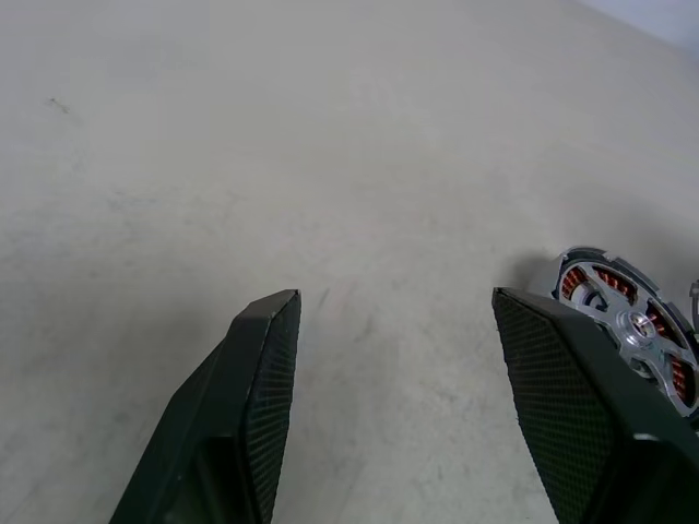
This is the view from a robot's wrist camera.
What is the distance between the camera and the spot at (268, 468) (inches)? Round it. Looks like 3 in.
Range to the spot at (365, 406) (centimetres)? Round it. Maybe 15 cm.
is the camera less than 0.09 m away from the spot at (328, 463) no
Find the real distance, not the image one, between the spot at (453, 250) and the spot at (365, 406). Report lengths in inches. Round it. roughly 4 in
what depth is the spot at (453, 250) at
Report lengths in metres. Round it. Roughly 0.21 m.
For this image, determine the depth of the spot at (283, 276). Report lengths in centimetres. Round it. It's roughly 17 cm from the lens.
